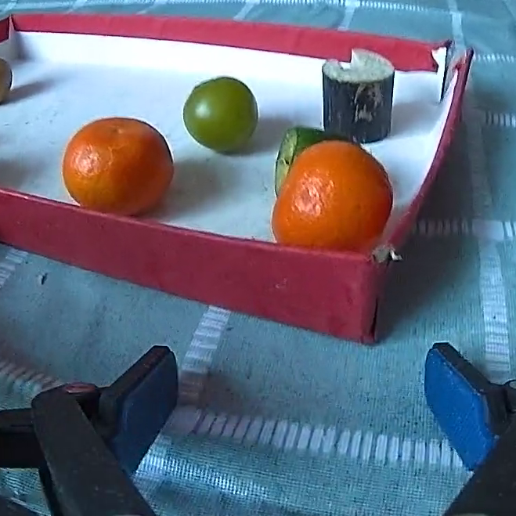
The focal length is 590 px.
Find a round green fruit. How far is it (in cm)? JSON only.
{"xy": [222, 114], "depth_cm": 25.8}
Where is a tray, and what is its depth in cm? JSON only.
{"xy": [210, 249], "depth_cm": 17.1}
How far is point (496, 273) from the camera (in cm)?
20.3
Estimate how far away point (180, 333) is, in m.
0.18
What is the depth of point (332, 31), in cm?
32.0
